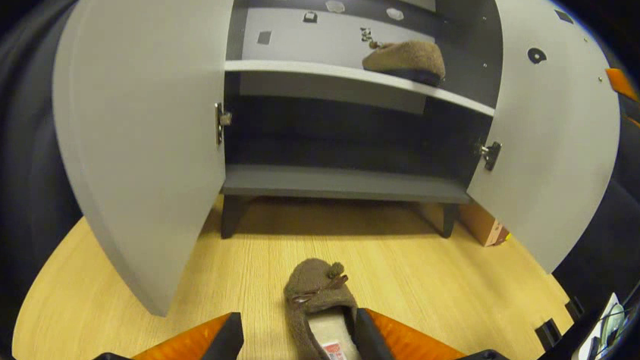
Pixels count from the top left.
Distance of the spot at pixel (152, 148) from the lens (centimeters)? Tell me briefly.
About 14.2 cm.
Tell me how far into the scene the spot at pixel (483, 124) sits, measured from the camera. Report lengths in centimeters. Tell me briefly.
Maybe 41.6 cm.
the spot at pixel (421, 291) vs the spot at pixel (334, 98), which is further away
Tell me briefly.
The spot at pixel (334, 98) is further.
